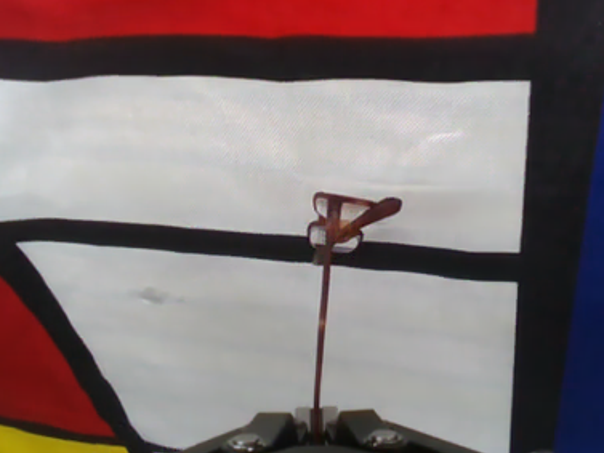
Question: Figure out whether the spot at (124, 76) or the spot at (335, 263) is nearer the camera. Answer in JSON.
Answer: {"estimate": "spot at (124, 76)"}

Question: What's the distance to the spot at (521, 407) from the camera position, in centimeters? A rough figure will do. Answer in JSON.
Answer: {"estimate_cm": 43}

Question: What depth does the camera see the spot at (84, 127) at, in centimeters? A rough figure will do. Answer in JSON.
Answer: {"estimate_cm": 36}

